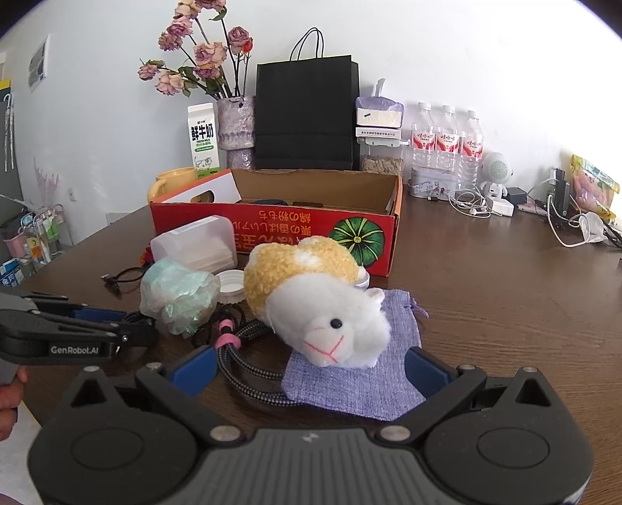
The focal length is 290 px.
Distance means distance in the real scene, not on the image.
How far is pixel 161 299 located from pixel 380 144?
54.5 centimetres

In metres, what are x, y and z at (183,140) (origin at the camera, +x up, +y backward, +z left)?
(0.481, -0.840, 0.439)

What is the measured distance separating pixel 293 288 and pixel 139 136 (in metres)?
1.118

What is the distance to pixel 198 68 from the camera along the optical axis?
50.6 centimetres

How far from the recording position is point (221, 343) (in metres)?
0.197

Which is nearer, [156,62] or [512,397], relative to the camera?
[512,397]

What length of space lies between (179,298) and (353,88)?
59.7cm

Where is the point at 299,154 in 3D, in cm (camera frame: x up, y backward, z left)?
(30.5, -65.4, 3.1)

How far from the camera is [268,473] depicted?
0.044 meters

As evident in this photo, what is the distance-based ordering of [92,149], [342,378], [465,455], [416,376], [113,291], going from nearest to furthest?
1. [465,455]
2. [416,376]
3. [342,378]
4. [113,291]
5. [92,149]

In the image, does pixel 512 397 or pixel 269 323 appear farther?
pixel 269 323

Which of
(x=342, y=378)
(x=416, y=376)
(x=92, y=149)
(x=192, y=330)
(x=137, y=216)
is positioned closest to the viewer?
(x=416, y=376)

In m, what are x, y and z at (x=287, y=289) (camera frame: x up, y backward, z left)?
(-0.006, -0.180, 0.015)

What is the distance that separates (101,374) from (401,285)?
274 mm

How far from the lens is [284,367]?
0.659 ft

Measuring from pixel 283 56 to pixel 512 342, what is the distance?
82.5 cm

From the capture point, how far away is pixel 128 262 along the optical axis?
1.152 feet

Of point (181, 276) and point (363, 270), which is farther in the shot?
point (363, 270)

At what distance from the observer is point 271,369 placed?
0.201m

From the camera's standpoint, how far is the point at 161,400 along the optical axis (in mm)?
65

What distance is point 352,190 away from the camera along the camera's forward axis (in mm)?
480

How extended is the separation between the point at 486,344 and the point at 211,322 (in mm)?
230

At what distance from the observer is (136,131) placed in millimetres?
872
